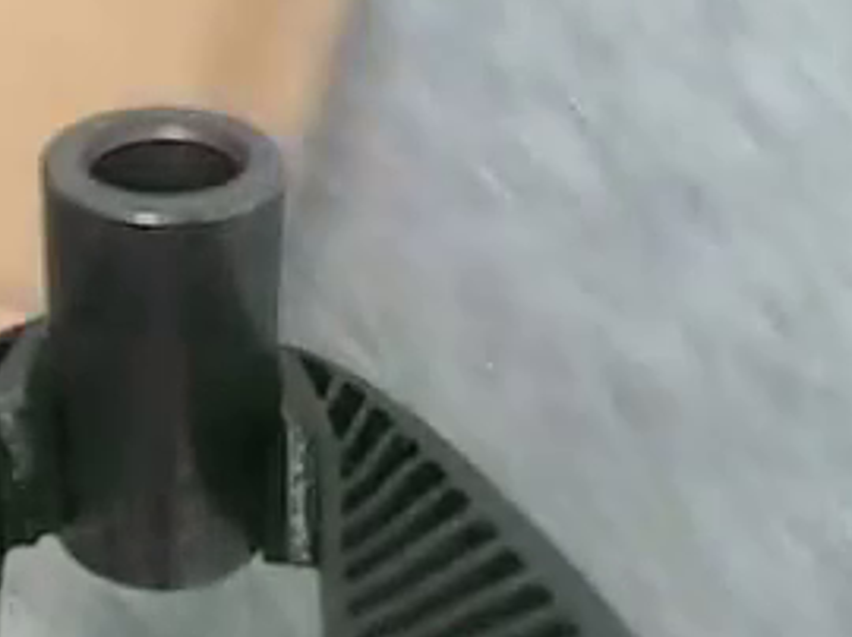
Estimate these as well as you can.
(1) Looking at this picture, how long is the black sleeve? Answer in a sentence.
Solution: In the real world, the longest dimension of the black sleeve is about 4cm.
